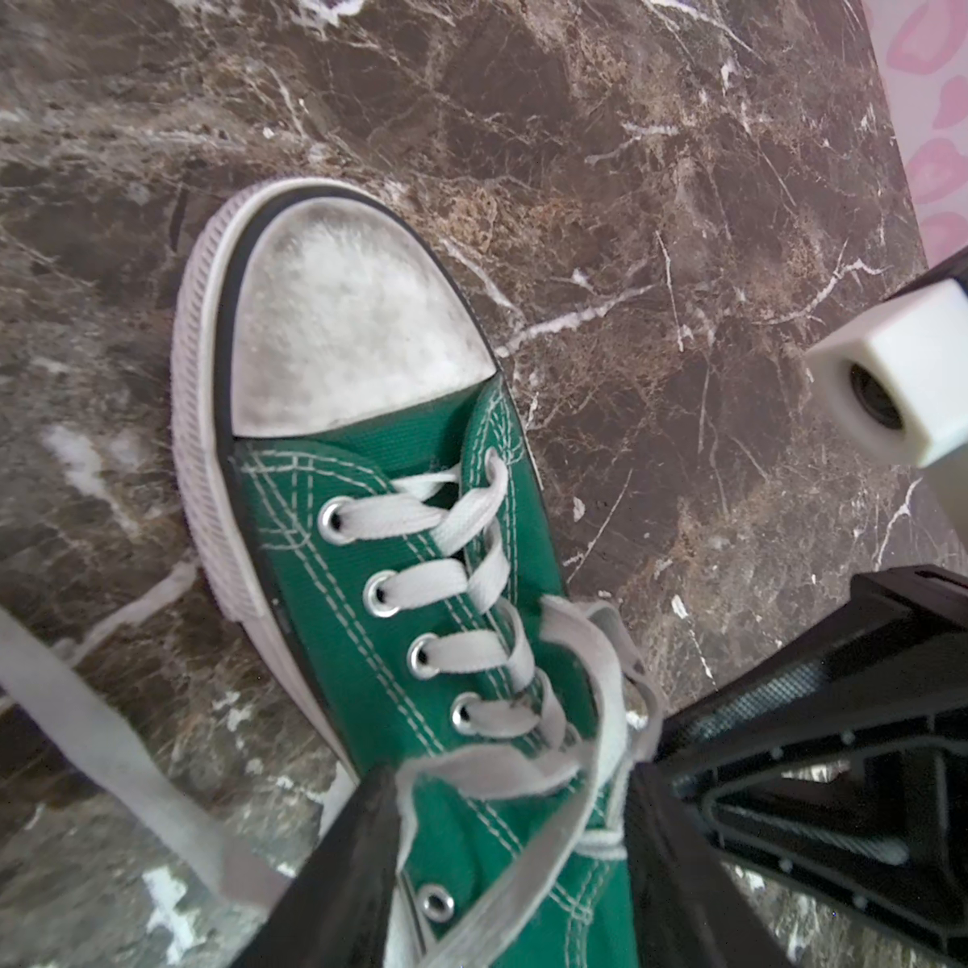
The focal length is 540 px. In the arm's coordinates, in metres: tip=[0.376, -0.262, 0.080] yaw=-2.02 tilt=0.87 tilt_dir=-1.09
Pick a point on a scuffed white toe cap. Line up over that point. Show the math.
Scuffed white toe cap: pixel (360, 340)
Where the gripper would land: (414, 754)
Error right in the image ≈ -0.020 m
Error up in the image ≈ 0.085 m
Image right, in the arm's axes = (cos(yaw), sin(yaw)) = (cos(-2.02), sin(-2.02)) = (-0.434, -0.901)
Image up, in the arm's axes = (-sin(yaw), cos(yaw)) = (0.901, -0.434)
Move = error right × image right + error up × image up = -0.020 × (-0.434, -0.901) + 0.085 × (0.901, -0.434) = (0.085, -0.019) m
Target = tip + move = (0.376, -0.262) + (0.085, -0.019) = (0.461, -0.281) m
Distance to move = √(0.085² + (-0.019)²) = 0.087 m
Lined up already (within 0.02 m)? 0.087 ≥ 0.02, so no
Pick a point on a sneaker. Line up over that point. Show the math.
Sneaker: pixel (360, 489)
Where the gripper would land: (414, 754)
Error right in the image ≈ -0.017 m
Error up in the image ≈ 0.054 m
Image right, in the arm's axes = (cos(yaw), sin(yaw)) = (cos(-2.02), sin(-2.02)) = (-0.434, -0.901)
Image up, in the arm's axes = (-sin(yaw), cos(yaw)) = (0.901, -0.434)
Move = error right × image right + error up × image up = -0.017 × (-0.434, -0.901) + 0.054 × (0.901, -0.434) = (0.056, -0.008) m
Target = tip + move = (0.376, -0.262) + (0.056, -0.008) = (0.432, -0.270) m
Distance to move = √(0.056² + (-0.008)²) = 0.057 m
Lined up already (within 0.02 m)? 0.057 ≥ 0.02, so no
